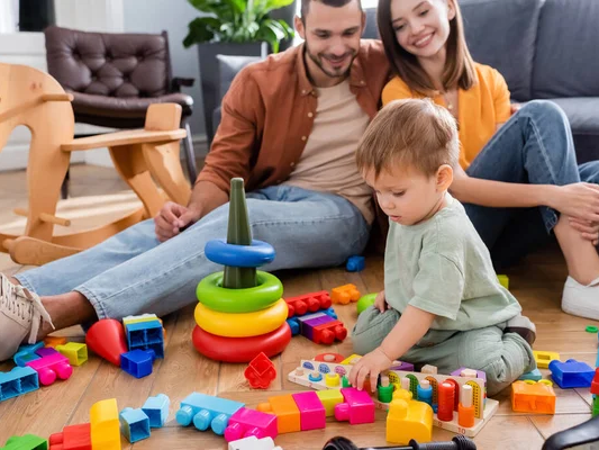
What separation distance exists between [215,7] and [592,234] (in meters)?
2.75

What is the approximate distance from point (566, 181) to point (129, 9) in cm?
320

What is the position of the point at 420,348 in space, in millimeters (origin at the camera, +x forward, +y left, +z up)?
(1237, -228, -231)

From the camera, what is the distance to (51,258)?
1.93m

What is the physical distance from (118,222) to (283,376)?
1.15m

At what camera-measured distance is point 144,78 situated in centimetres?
349

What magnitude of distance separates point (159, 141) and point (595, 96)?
5.12 feet

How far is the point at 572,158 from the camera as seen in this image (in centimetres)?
153

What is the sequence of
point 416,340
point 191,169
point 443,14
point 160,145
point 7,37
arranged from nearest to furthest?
point 416,340, point 443,14, point 160,145, point 191,169, point 7,37

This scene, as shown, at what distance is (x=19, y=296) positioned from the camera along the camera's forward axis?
1.30 meters

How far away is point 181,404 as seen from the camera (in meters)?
1.08

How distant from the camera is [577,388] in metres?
1.17

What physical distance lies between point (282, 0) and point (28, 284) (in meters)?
2.59

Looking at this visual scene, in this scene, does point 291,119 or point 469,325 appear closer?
point 469,325

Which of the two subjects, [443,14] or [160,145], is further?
[160,145]

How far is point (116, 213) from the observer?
2.77 meters

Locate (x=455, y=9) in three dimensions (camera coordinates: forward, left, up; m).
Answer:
(1.66, -0.39, 0.54)

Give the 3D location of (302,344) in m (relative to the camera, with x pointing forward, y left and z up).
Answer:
(1.40, -0.01, -0.25)

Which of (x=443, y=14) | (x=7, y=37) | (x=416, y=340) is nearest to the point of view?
(x=416, y=340)

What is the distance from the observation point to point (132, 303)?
4.59ft

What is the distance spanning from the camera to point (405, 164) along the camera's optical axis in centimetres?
107

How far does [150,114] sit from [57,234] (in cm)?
57
